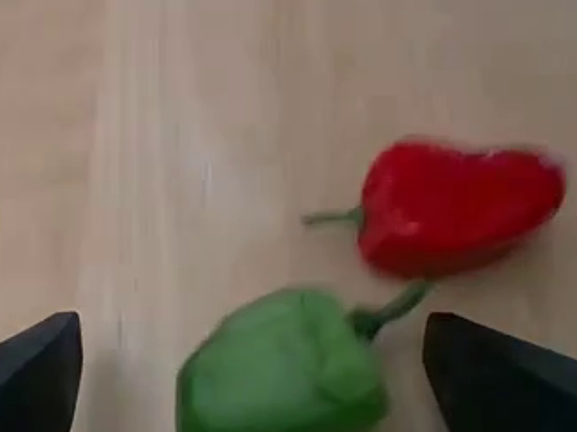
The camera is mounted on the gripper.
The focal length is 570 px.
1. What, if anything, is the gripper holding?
Nothing yet
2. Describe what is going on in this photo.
A green pepper and a red pepper, both with green stems, lie on a pale wooden surface. The dark fingers of a gripper are at the lower left and right, with the green pepper between them. The picture is a little blurry.
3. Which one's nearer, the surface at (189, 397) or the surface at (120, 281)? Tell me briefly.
The surface at (189, 397) is the nearer one.
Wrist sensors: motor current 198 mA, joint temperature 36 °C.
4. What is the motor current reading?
The motor current is 198 mA.
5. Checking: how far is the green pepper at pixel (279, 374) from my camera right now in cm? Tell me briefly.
About 9.2 cm from the camera.
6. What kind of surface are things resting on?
They are on a pale, light-brown surface that looks like wood.
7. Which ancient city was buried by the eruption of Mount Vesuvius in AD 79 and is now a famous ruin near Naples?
Pompeii
